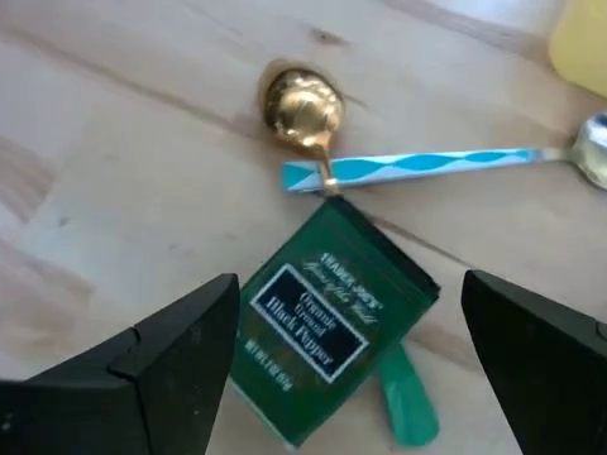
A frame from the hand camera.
closest to cam between the surface at column 329, row 249 and the surface at column 589, row 287? the surface at column 329, row 249
Which is closer: the surface at column 539, row 145, the surface at column 85, row 401? the surface at column 85, row 401
How far away from the viewer does the surface at column 133, row 78 sit? In millimetres, please. 228 mm
Estimate how far from the lens the surface at column 85, row 315 is. In millimetres, please. 199 mm
Where along the depth axis is the surface at column 462, row 358, counting from the camera? In millimetres, please. 185 mm
